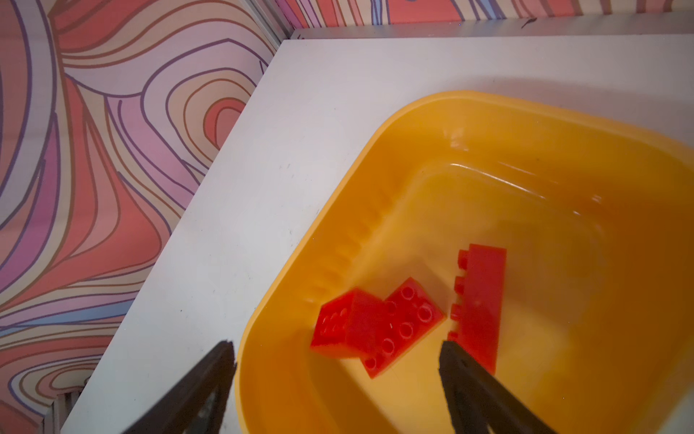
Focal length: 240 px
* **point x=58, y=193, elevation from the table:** 12.8 centimetres.
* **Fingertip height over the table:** 11.1 centimetres.
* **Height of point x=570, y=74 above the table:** 0.0 centimetres.
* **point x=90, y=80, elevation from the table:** 15.7 centimetres.
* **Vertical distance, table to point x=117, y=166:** 8.8 centimetres.
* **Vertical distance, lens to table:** 20.3 centimetres.
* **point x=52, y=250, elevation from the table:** 10.3 centimetres.
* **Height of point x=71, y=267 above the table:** 7.4 centimetres.
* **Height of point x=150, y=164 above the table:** 5.4 centimetres.
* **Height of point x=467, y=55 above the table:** 0.0 centimetres.
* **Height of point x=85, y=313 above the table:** 2.6 centimetres.
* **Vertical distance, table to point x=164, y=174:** 2.9 centimetres.
